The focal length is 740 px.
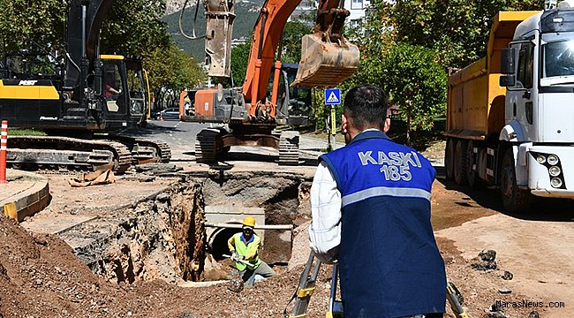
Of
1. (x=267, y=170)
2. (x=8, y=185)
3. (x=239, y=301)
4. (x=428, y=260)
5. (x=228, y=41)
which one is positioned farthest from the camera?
(x=267, y=170)

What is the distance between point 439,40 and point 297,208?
15771 millimetres

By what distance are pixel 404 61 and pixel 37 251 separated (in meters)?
22.5

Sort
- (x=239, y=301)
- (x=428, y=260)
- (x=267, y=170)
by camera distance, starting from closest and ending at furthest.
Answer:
1. (x=428, y=260)
2. (x=239, y=301)
3. (x=267, y=170)

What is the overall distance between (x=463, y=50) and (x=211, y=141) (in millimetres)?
14732

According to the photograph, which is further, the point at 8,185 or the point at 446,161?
the point at 446,161

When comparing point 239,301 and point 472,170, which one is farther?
point 472,170

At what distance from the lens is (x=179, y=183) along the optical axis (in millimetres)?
14781

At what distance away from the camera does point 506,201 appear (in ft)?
40.2

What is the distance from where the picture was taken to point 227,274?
15.3 meters

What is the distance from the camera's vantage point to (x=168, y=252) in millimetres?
11812

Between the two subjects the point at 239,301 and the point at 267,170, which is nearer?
the point at 239,301

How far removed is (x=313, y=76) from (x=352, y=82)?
2013 centimetres

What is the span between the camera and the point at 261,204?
1702cm

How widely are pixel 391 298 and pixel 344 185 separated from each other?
52 cm

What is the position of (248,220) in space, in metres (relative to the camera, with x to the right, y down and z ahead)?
(-0.59, 0.94, 11.36)

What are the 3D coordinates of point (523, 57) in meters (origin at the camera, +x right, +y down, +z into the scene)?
(3.65, -1.56, 11.46)

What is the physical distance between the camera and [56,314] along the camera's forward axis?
5.86 m

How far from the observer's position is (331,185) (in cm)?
328

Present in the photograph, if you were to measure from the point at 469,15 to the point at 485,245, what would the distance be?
20804mm

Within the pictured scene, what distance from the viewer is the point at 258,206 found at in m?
17.0

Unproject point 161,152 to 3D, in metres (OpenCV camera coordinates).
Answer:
(-3.00, -0.16, 17.70)

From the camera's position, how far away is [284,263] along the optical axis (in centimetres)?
1619
